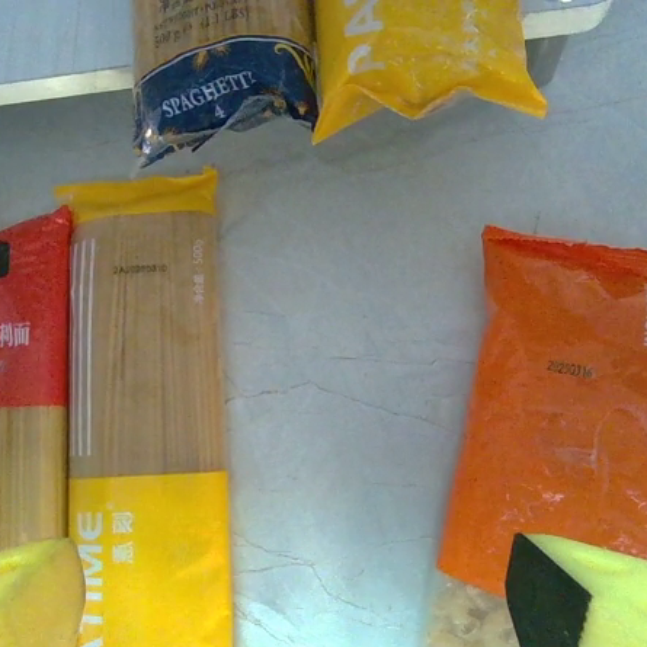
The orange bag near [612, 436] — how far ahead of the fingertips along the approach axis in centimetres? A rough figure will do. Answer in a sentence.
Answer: In the pointing direction, the distance still to close between the jaws and the orange bag is 10 cm.
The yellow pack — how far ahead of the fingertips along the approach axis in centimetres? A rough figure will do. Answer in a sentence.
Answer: In the pointing direction, the distance still to close between the jaws and the yellow pack is 15 cm.
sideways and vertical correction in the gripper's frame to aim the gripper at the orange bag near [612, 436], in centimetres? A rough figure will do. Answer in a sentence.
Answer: In the tool frame, pointing the fingers straight at the orange bag near [612, 436] calls for a shift of 12 cm to the right and 5 cm down.
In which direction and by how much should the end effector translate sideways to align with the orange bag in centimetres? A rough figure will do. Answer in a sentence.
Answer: Laterally, the orange bag lies away from the gripper tips by 12 cm to the right.
